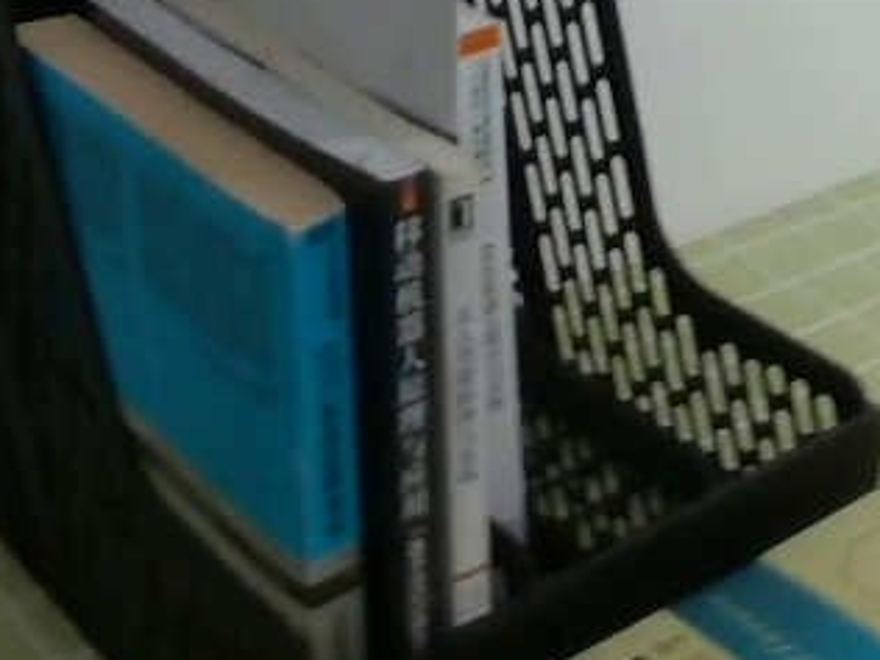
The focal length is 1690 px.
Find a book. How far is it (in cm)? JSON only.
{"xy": [207, 240], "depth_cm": 46.0}
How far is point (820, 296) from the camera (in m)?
0.826
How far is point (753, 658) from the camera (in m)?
0.534
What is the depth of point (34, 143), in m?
0.518
